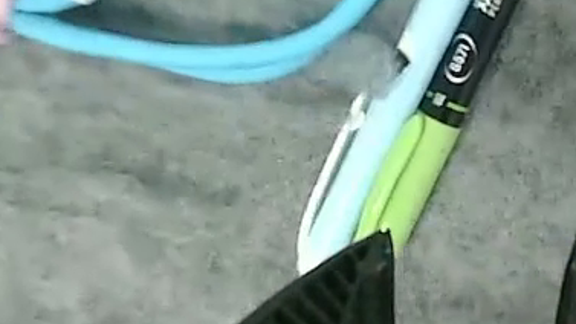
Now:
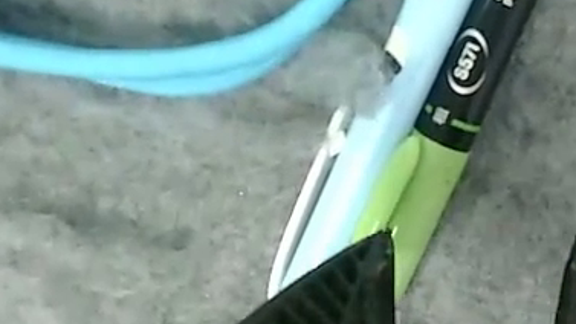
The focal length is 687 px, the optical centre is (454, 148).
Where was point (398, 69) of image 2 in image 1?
[406, 63]
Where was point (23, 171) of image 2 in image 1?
[109, 140]
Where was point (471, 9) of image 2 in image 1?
[463, 19]
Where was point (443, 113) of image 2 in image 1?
[441, 98]
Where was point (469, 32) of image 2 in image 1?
[462, 36]
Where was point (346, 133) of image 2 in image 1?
[364, 112]
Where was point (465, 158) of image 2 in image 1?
[456, 132]
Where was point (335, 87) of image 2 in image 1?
[357, 77]
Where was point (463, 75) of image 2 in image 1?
[457, 68]
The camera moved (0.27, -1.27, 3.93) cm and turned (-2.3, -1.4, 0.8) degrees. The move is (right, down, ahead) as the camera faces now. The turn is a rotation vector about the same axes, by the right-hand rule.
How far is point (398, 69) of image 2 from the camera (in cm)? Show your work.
Match in image 1: (406, 63)
Lens distortion: small
Without the rotation = (406, 63) rotated by (2.3, 1.4, -0.8) degrees = (421, 36)
Shift in y = 36 - 69 = -33 px
Pixels from centre = 36 - 148 = -112 px
Depth = (focal length · move down - pixels from centre · move ahead) / shift = (687 · (-1.27) - (-112) · 3.93) / (-33) = (-872.49 - (-440.16)) / (-33) = -432.33 / (-33) = 13.1 cm
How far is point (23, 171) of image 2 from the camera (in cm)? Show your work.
Match in image 1: (109, 140)
Lens distortion: small
Without the rotation = (109, 140) rotated by (2.3, 1.4, -0.8) degrees = (129, 117)
Shift in x = 129 - 23 = 106 px
Pixels from centre = 129 - 454 = -325 px
Depth = (focal length · move right - pixels from centre · move ahead) / shift = (687 · 0.27 - (-325) · 3.93) / 106 = (185.49 - (-1277.25)) / 106 = 1462.74 / 106 = 13.8 cm
